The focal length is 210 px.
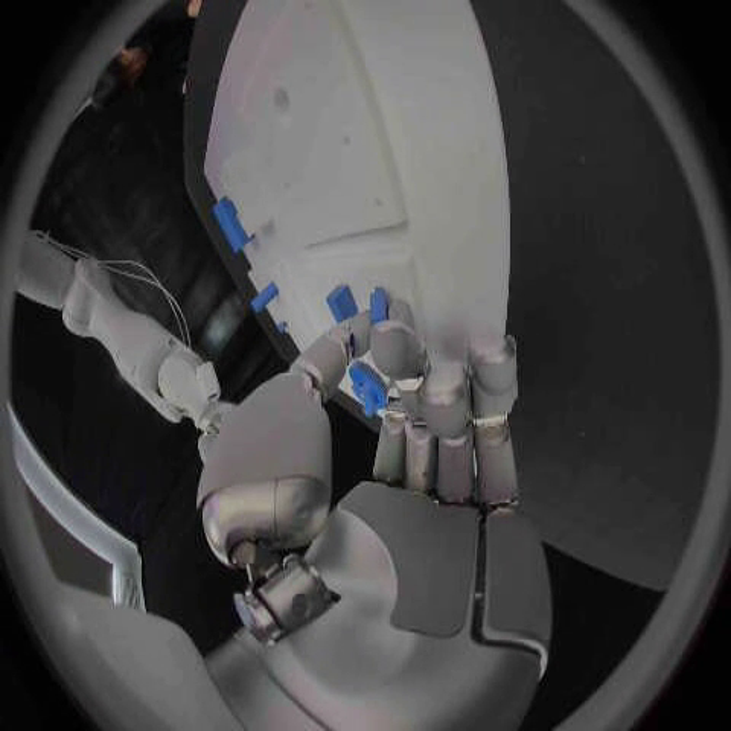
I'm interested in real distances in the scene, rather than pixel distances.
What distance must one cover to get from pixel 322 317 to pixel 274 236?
8.8 centimetres

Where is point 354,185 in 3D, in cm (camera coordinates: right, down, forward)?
(-0.6, -7.4, 9.0)

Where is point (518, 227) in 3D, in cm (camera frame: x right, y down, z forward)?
(6.2, -4.5, 6.2)

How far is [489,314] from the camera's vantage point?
0.308ft

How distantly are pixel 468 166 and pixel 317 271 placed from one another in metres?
0.142

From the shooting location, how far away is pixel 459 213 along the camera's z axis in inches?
2.94

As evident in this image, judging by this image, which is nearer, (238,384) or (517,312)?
(517,312)

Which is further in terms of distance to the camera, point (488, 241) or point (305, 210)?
point (305, 210)

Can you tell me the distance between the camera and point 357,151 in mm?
77

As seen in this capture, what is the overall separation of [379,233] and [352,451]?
0.731 metres

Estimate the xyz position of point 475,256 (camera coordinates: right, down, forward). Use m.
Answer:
(0.050, -0.040, 0.081)

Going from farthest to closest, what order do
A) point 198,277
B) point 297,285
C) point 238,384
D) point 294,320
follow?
point 238,384 > point 198,277 > point 294,320 > point 297,285

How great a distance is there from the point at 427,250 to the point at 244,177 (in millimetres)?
180

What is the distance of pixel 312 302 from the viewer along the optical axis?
0.219 metres

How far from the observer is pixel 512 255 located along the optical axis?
7.1 centimetres

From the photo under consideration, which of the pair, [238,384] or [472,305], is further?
[238,384]

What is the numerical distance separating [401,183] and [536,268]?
0.069 metres

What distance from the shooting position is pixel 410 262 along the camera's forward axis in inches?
4.09

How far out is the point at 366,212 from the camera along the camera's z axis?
96 millimetres

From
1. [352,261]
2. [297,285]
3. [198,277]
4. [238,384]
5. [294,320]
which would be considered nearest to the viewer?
[352,261]

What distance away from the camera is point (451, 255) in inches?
3.50

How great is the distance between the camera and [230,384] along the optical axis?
111.6 cm
